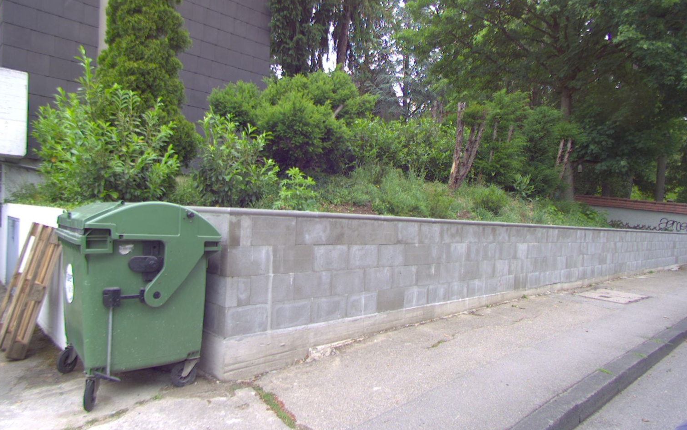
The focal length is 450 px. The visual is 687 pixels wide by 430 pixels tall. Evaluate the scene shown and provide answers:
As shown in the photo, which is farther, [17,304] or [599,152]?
[599,152]

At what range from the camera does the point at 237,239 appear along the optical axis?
376 cm

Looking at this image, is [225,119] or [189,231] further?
[225,119]

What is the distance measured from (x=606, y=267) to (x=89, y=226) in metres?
11.1

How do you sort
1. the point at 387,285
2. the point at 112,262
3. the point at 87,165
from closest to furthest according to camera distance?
the point at 112,262 < the point at 87,165 < the point at 387,285

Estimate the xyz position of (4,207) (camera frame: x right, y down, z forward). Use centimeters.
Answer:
(-569, -14, 710)

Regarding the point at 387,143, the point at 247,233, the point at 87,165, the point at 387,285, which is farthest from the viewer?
the point at 387,143

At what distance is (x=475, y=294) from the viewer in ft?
21.8

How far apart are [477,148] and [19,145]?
951cm

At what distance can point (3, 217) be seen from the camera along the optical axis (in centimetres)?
713

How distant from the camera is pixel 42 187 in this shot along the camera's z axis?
262 inches

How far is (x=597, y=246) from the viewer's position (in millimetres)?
10419

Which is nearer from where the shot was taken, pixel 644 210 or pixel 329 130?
pixel 329 130

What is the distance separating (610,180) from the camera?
2362cm

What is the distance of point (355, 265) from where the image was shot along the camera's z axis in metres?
4.80

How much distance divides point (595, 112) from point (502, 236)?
13578mm

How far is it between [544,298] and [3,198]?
922 centimetres

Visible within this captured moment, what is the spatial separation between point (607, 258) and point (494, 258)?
17.8ft

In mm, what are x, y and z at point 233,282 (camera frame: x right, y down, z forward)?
(-936, 544, 3728)

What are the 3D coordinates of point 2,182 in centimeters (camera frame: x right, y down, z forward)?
(-584, -54, 727)

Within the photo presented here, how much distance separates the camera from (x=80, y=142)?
13.3 ft

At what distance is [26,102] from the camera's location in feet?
23.4

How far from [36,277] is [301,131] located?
12.9 ft
